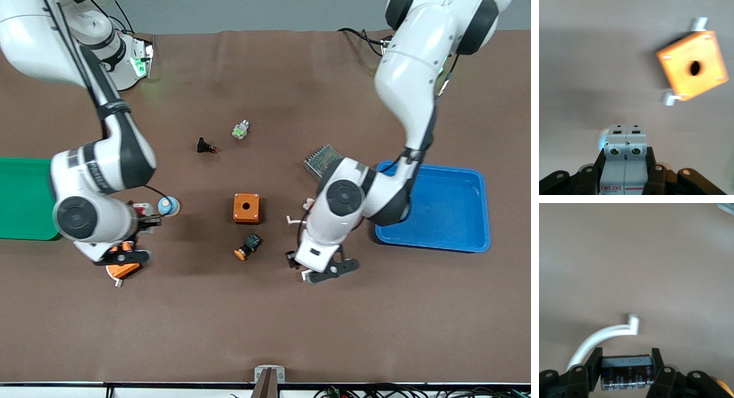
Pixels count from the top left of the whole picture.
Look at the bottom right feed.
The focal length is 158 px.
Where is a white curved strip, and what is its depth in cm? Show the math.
Position in the image: (606, 336)
Endpoints: (573, 354), (639, 321)
Size in pixels = √((639 − 573)² + (354 − 321)²) = 74 px
Actual size ≈ 10.7 cm
Depth = focal length × actual size / size in pixels = 158 × 10.7 / 74 = 22.8 cm
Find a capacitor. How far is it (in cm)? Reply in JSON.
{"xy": [627, 371], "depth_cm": 13.3}
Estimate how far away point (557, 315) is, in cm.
22.8
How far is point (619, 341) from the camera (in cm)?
24.2
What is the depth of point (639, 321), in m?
0.246
